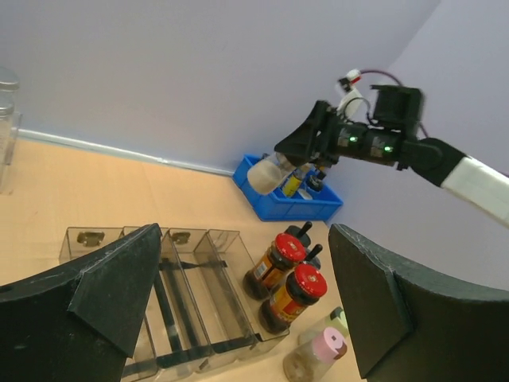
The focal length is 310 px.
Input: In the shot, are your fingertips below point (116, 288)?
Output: no
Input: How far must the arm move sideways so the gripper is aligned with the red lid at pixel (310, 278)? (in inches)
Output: 3.9 in right
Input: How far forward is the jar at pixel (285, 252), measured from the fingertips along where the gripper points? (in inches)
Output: 7.4 in
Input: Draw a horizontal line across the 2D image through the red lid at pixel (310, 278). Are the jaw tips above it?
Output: yes
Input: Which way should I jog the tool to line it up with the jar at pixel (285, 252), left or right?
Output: right
